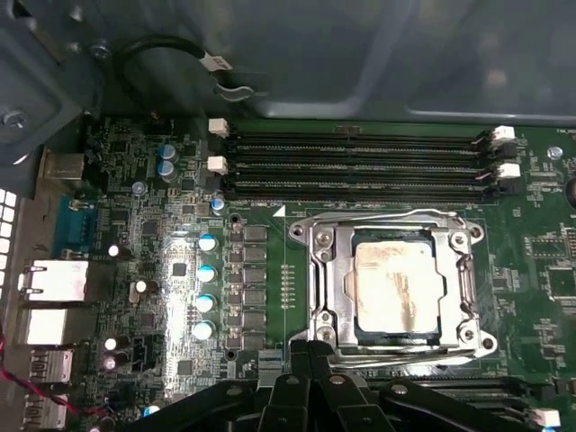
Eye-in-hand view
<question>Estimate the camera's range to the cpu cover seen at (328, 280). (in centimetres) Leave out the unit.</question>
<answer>17.4</answer>
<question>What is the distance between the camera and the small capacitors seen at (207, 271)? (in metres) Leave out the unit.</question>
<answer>0.169</answer>
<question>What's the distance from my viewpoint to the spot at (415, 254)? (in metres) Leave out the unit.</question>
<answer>0.177</answer>
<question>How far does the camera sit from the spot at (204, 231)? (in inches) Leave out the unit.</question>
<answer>7.1</answer>
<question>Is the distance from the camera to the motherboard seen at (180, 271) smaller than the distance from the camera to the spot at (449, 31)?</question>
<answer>No</answer>
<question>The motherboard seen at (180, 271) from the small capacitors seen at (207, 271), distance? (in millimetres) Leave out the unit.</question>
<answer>17</answer>
